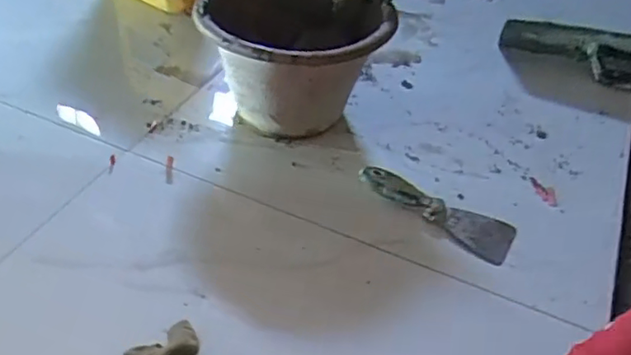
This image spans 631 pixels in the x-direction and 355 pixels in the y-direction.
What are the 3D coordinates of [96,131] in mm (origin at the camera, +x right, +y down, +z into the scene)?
(-296, -63, 784)

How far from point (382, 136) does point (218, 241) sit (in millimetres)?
299

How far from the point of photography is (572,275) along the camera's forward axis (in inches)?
27.42

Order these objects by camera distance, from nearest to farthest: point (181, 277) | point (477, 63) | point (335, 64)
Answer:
point (181, 277) → point (335, 64) → point (477, 63)

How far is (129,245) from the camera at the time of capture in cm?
65.1

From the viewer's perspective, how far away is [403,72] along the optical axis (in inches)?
38.72

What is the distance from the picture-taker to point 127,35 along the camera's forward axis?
3.804 ft

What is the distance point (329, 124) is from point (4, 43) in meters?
0.565

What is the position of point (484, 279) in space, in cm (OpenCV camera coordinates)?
(18.5, 11.3, 67.5)

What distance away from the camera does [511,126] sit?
89.4 cm

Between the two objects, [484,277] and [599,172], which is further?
[599,172]

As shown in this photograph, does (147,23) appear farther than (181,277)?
Yes

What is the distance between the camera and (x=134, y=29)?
113.9 cm

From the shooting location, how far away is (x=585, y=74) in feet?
3.272

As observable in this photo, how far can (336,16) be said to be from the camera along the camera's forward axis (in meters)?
0.872

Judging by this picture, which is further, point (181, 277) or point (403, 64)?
point (403, 64)

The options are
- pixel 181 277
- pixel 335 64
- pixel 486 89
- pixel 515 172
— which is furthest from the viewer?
pixel 486 89

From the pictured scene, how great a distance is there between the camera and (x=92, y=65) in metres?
0.913

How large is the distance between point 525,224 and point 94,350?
1.680ft

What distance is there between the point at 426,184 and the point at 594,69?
41.3 centimetres

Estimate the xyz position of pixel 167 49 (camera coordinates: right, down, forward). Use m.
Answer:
(-0.255, -0.220, 1.010)

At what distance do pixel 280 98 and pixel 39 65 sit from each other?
444 millimetres

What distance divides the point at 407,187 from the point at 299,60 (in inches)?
7.98
